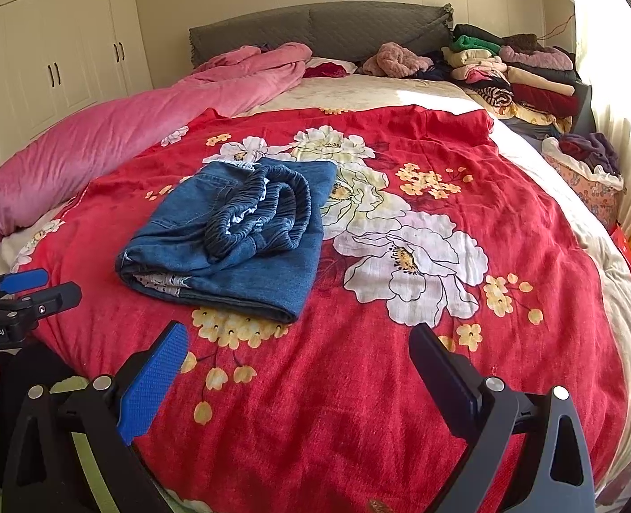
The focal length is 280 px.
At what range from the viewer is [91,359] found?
180 mm

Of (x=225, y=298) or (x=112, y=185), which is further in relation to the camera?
(x=112, y=185)

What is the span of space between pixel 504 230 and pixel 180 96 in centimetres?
82.8

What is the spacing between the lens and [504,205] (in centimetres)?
27.3

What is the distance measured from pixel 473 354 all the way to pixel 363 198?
8.43 inches

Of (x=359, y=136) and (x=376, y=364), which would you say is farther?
(x=359, y=136)

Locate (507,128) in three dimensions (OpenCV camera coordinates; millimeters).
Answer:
(583, -373, 610)

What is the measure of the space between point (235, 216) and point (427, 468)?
0.23 meters

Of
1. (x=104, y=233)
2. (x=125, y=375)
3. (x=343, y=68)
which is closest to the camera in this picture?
(x=125, y=375)

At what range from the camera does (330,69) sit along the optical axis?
1.45 metres

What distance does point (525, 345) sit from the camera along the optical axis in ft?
0.52

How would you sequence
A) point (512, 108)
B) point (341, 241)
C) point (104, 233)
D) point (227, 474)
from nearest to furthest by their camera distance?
point (227, 474) < point (341, 241) < point (104, 233) < point (512, 108)

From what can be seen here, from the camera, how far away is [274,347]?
189mm

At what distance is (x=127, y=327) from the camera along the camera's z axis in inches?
8.01

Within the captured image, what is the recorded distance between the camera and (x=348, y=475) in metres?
0.13

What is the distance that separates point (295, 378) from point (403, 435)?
8.1cm

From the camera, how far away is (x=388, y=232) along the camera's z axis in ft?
0.84

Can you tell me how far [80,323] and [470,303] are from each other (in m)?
0.37

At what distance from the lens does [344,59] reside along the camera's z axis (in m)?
1.61

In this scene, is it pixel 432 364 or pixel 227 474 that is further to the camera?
pixel 227 474

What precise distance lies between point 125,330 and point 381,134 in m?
0.50

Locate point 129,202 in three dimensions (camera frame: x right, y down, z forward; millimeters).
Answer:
(-314, -90, 383)

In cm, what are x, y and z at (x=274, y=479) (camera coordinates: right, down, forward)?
(-2.3, 13.9, 12.9)
